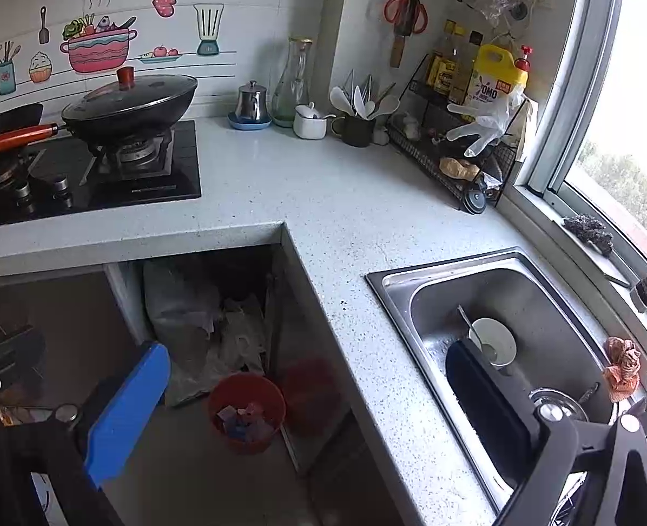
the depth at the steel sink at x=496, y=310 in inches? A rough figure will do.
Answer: Depth: 26 inches.
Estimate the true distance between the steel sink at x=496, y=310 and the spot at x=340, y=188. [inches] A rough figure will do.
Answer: I get 17 inches.
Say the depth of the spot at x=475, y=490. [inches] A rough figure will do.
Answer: 11 inches, roughly.
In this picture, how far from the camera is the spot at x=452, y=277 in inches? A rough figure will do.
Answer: It's roughly 21 inches from the lens.
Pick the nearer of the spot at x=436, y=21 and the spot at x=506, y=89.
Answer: The spot at x=506, y=89.
